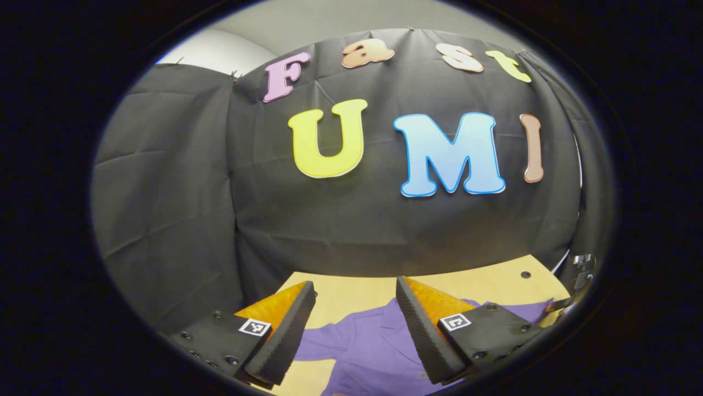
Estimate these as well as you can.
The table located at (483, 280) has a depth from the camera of 489mm.
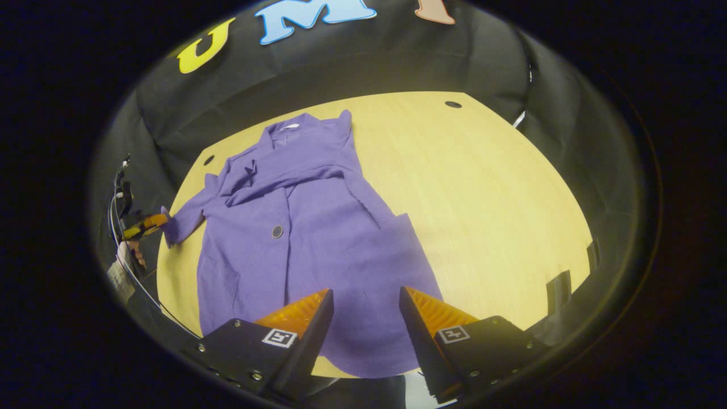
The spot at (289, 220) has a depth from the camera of 263mm.
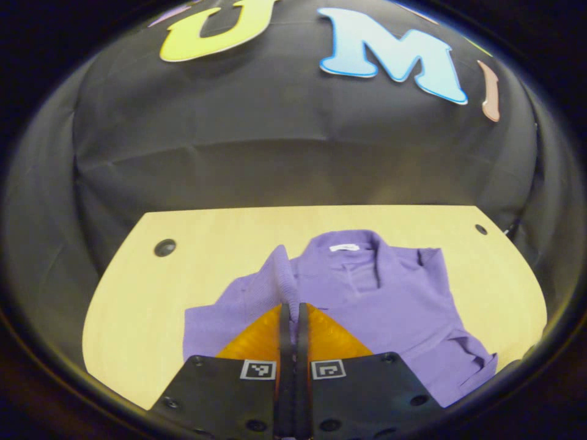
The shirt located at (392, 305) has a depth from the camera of 234mm.
